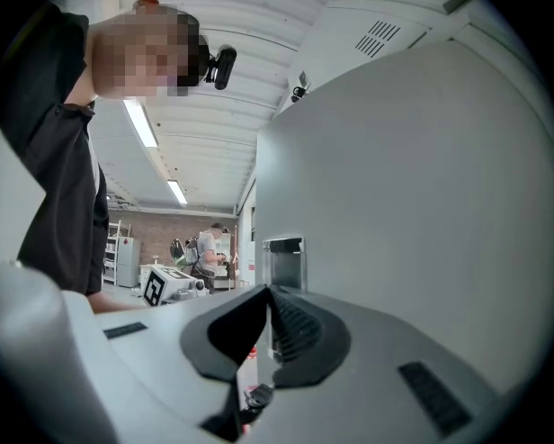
Estimate depth: the spot at pixel (233, 136). Use m. 1.82 m
is the spot at pixel (237, 212) nearer to camera compared to the spot at pixel (208, 191)
(Y/N) N
Work out whether the spot at pixel (190, 116) or the spot at pixel (151, 194) is the more distant one. The spot at pixel (151, 194)
